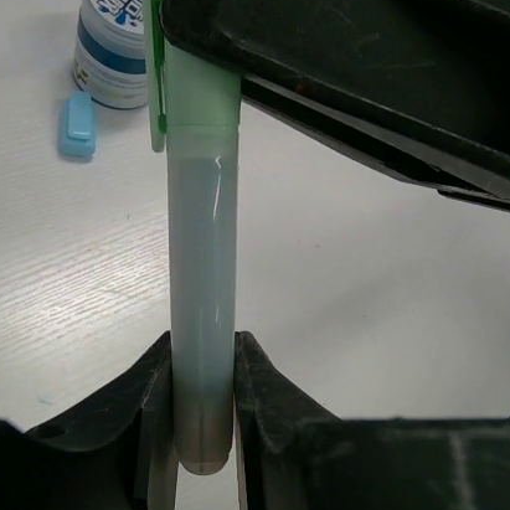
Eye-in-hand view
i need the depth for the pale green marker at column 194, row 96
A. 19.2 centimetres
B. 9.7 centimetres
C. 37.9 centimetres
B
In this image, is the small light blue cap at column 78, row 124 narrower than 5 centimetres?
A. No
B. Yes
B
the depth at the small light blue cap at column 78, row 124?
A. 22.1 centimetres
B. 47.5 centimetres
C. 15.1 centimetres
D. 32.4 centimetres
D
